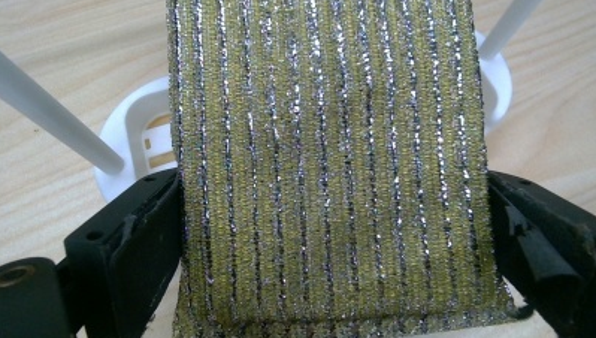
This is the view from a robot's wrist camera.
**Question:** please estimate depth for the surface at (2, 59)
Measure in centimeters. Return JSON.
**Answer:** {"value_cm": 6.7}

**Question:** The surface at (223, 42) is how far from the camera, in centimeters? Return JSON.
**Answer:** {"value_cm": 8.4}

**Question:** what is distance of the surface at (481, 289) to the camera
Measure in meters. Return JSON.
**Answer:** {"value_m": 0.079}

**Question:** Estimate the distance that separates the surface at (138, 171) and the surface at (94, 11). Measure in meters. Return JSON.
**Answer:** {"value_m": 0.113}

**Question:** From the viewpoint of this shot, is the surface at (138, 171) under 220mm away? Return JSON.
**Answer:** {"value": true}

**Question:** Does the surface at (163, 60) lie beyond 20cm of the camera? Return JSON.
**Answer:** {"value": false}

